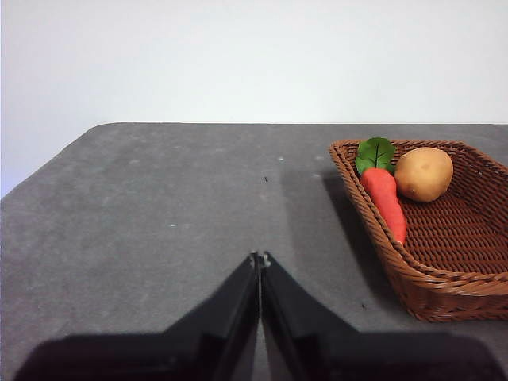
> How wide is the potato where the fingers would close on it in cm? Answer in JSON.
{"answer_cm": 6.6}
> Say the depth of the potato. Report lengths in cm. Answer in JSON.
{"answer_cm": 41.2}
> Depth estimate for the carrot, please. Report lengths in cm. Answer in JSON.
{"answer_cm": 38.6}
